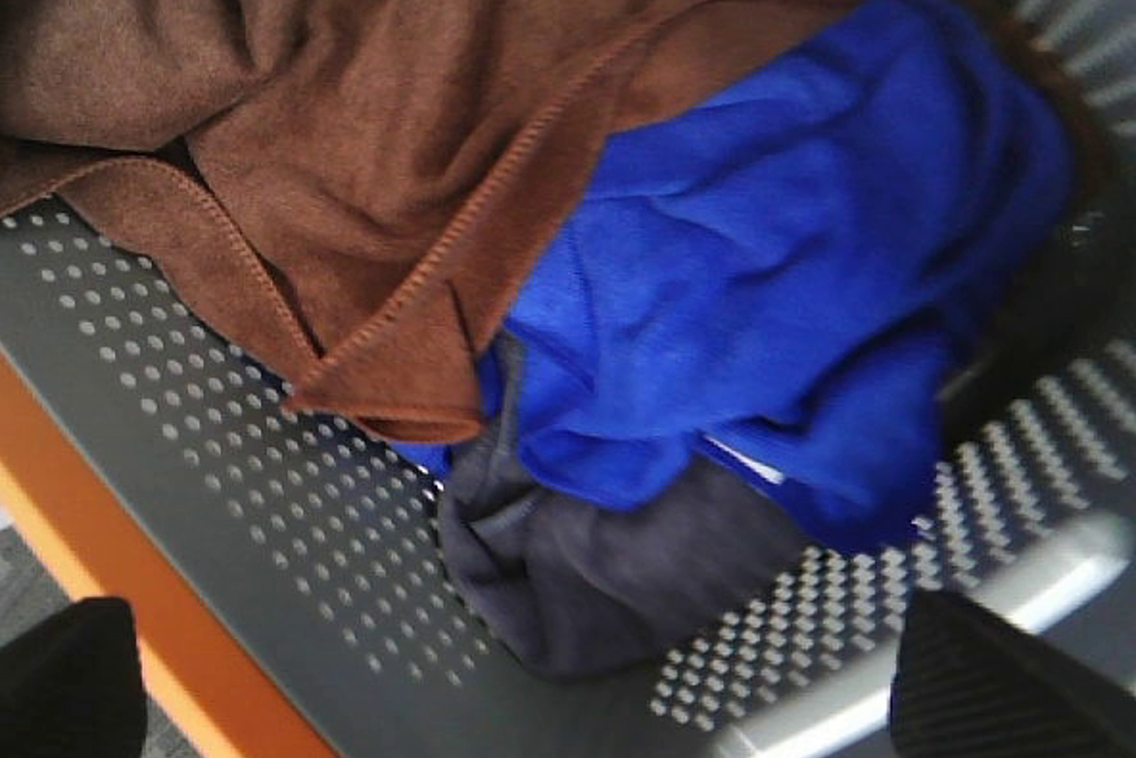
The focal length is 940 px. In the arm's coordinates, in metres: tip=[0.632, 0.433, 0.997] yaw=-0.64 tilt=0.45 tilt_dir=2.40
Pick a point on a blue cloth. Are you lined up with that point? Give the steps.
Blue cloth: pixel (772, 283)
Where the gripper would land: (774, 351)
Offset right in the picture: about -0.003 m
Offset up in the picture: about 0.019 m
Picture right, in the arm's axes = (cos(yaw), sin(yaw)) = (cos(-0.64), sin(-0.64)) = (0.802, -0.597)
Picture up, in the arm's axes = (-sin(yaw), cos(yaw)) = (0.597, 0.802)
Move = offset right * picture right + offset up * picture up = -0.003 * (0.802, -0.597) + 0.019 * (0.597, 0.802) = (0.009, 0.017) m
New position = tip + move = (0.632, 0.433) + (0.009, 0.017) = (0.641, 0.450) m
Distance to move = sqrt(0.009^2 + 0.017^2) = 0.019 m
Lined up (within 0.02 m)? 0.019 < 0.02, so yes
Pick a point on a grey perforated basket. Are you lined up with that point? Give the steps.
Grey perforated basket: pixel (256, 494)
Where the gripper would land: (774, 351)
Offset right in the picture: about -0.143 m
Offset up in the picture: about -0.052 m
Picture right, in the arm's axes = (cos(yaw), sin(yaw)) = (cos(-0.64), sin(-0.64)) = (0.802, -0.597)
Picture up, in the arm's axes = (-sin(yaw), cos(yaw)) = (0.597, 0.802)
Move = offset right * picture right + offset up * picture up = -0.143 * (0.802, -0.597) + (-0.052) * (0.597, 0.802) = (-0.146, 0.044) m
New position = tip + move = (0.632, 0.433) + (-0.146, 0.044) = (0.486, 0.477) m
Distance to move = sqrt((-0.146)^2 + 0.044^2) = 0.152 m
Lined up (within 0.02 m)? 0.152 >= 0.02, so no
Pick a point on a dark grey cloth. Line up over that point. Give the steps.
Dark grey cloth: pixel (599, 572)
Where the gripper would land: (774, 351)
Offset right in the picture: about -0.048 m
Offset up in the picture: about -0.083 m
Picture right, in the arm's axes = (cos(yaw), sin(yaw)) = (cos(-0.64), sin(-0.64)) = (0.802, -0.597)
Picture up, in the arm's axes = (-sin(yaw), cos(yaw)) = (0.597, 0.802)
Move = offset right * picture right + offset up * picture up = -0.048 * (0.802, -0.597) + (-0.083) * (0.597, 0.802) = (-0.088, -0.038) m
New position = tip + move = (0.632, 0.433) + (-0.088, -0.038) = (0.544, 0.395) m
Distance to move = sqrt((-0.088)^2 + (-0.038)^2) = 0.096 m
Already lined up (within 0.02 m)? 0.096 >= 0.02, so no
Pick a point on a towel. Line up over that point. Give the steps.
Towel: pixel (352, 150)
Where the gripper would land: (774, 351)
Offset right in the picture: about -0.135 m
Offset up in the picture: about 0.050 m
Picture right, in the arm's axes = (cos(yaw), sin(yaw)) = (cos(-0.64), sin(-0.64)) = (0.802, -0.597)
Picture up, in the arm's axes = (-sin(yaw), cos(yaw)) = (0.597, 0.802)
Move = offset right * picture right + offset up * picture up = -0.135 * (0.802, -0.597) + 0.050 * (0.597, 0.802) = (-0.078, 0.121) m
New position = tip + move = (0.632, 0.433) + (-0.078, 0.121) = (0.554, 0.554) m
Distance to move = sqrt((-0.078)^2 + 0.121^2) = 0.144 m
Already lined up (within 0.02 m)? 0.144 >= 0.02, so no
